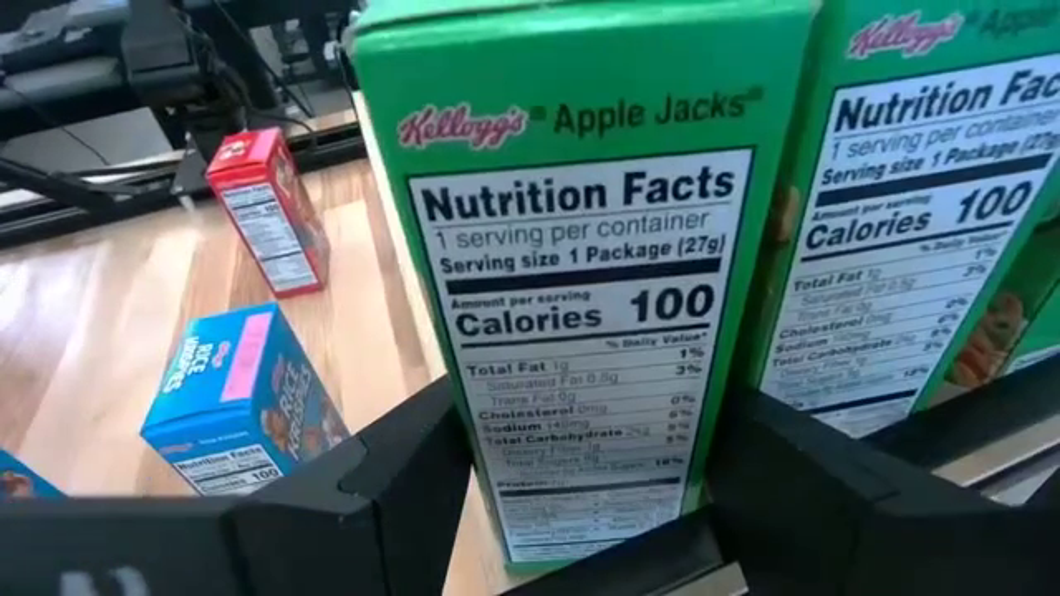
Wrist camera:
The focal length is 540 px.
Considering only the image's vertical axis, the way the blue box at x=24, y=485 lies from the red box at x=252, y=174 is down.
Centring the green cereal box at x=925, y=143 horizontally in the photo means moving it to the left.
Left/right direction to push the blue box at x=24, y=485 to the red box at x=252, y=174: right.
Along the image's vertical axis, the green cereal box at x=925, y=143 is displaced from the blue box at x=24, y=485 in this direction: up.
In distance from the camera, the green cereal box at x=925, y=143 compared with the red box at x=252, y=174 is closer.
the green cereal box at x=925, y=143 is the destination; in depth from the camera, the blue box at x=24, y=485 goes closer
